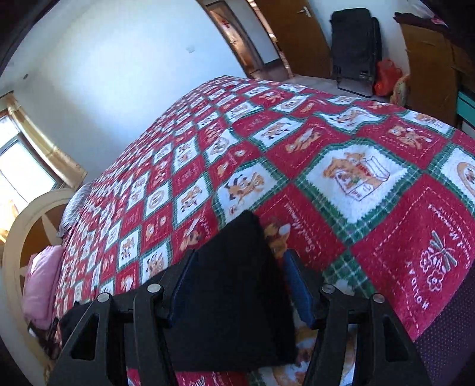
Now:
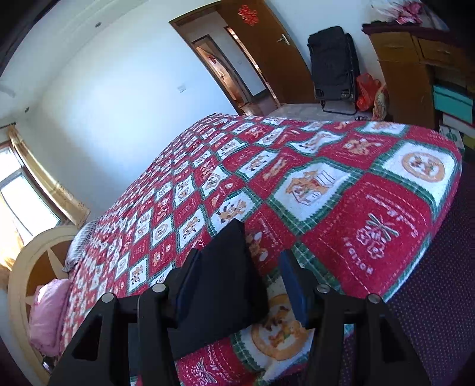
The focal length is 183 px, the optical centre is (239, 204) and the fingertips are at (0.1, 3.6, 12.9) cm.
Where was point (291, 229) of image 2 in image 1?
[336, 232]
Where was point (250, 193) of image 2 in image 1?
[270, 166]
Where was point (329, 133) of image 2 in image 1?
[365, 111]
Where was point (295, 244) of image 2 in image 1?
[343, 256]
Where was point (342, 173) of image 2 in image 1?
[396, 166]
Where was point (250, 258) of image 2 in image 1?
[273, 260]
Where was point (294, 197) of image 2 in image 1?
[338, 186]
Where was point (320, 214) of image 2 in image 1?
[374, 217]
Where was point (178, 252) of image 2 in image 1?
[174, 227]
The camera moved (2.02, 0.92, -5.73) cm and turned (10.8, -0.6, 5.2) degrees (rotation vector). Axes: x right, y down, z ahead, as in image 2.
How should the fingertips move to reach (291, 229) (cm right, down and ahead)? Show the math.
In image 1: (336, 232)
Lens distortion: too large to triangulate
Depth by eye ≈ 15.9 cm
Right of the camera ≈ 4.7 cm
Down from the camera ≈ 2.3 cm
Offset = (right, down, depth) − fingertips = (4.7, 2.3, 15.9) − (0.1, 3.6, 12.9) = (4.6, -1.3, 3.0) cm
If I closed now, would that point be between the fingertips? no
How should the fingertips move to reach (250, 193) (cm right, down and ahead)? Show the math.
In image 1: (270, 166)
Lens distortion: small
With the camera's turn undone = (270, 166) rotated by (-10.8, 0.6, -5.2) degrees = (269, 198)
Parallax in x = 269 − 250 = 19 px
Pixels from centre = 269 − 239 = 30 px
Depth = (focal length × move right − pixels from centre × move ahead) / parallax = (183 × 2.02 − 30 × (-5.73)) / 19 = (369.66 − (-171.9)) / 19 = 541.56 / 19 = 28.5 cm
Right of the camera = (x − centre x) × depth / focal length = (250 − 239) × 28.5 / 183 = 1.7 cm
Down from the camera = (y − centre y) × depth / focal length = (193 − 204) × 28.5 / 183 = -1.7 cm
Offset = (right, down, depth) − fingertips = (1.7, -1.7, 28.5) − (0.1, 3.6, 12.9) = (1.6, -5.3, 15.6) cm
If I closed now, would that point be between the fingertips? no
